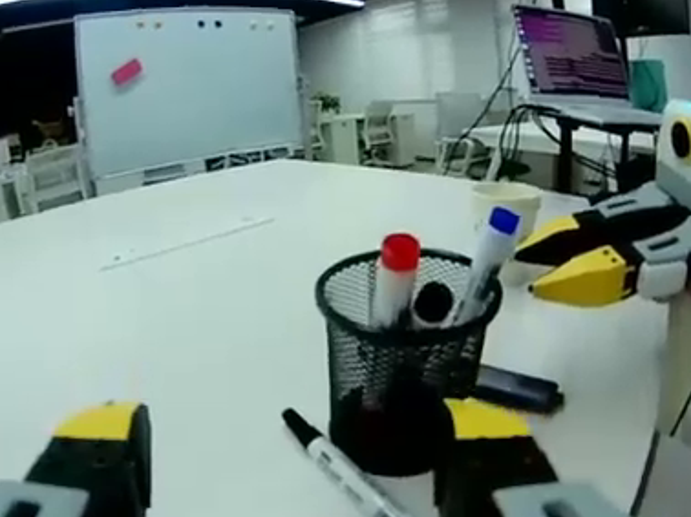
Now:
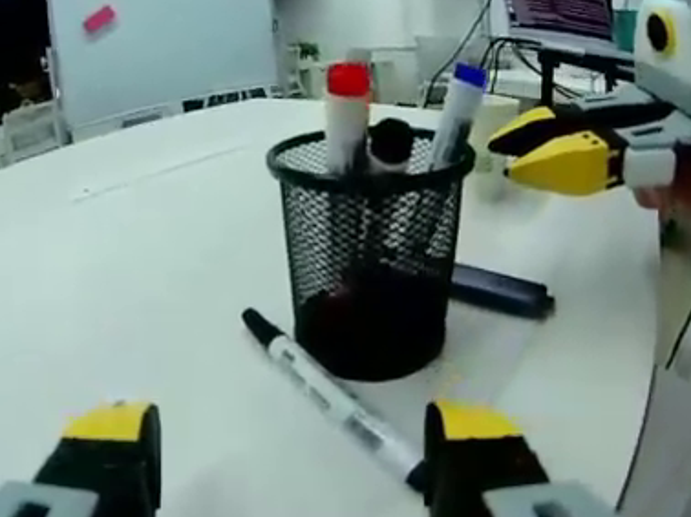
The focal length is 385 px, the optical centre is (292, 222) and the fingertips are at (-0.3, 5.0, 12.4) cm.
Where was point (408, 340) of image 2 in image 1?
[430, 444]
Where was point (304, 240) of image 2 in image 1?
[347, 367]
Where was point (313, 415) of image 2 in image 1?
[347, 508]
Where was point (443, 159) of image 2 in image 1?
[473, 298]
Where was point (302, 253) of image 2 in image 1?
[344, 376]
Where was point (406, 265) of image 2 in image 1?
[433, 378]
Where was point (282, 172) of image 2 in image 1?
[329, 313]
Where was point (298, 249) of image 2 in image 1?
[340, 371]
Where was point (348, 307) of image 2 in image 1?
[379, 414]
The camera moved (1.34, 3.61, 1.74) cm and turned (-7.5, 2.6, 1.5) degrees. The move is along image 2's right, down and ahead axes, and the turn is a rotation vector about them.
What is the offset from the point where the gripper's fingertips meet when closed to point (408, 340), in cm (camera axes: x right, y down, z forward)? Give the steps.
In image 1: (430, 444)
Lens distortion: too large to triangulate
Depth by eye ≈ 15.7 cm
Right of the camera ≈ 5.1 cm
Down from the camera ≈ 5.2 cm
Offset = (right, down, depth) - fingertips = (5.1, 5.2, 15.7) - (-0.3, 5.0, 12.4) = (5.4, 0.2, 3.3) cm
Would closing now pinch that exact spot? no
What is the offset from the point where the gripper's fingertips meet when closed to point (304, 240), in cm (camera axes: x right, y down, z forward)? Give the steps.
In image 1: (347, 367)
Lens distortion: too large to triangulate
Depth by eye ≈ 15.0 cm
Right of the camera = (x - centre x) × depth / focal length = (304 - 292) × 15.0 / 385 = 0.5 cm
Down from the camera = (y - centre y) × depth / focal length = (240 - 222) × 15.0 / 385 = 0.7 cm
Offset = (right, down, depth) - fingertips = (0.5, 0.7, 15.0) - (-0.3, 5.0, 12.4) = (0.8, -4.3, 2.6) cm
Would closing now pinch that exact spot? no
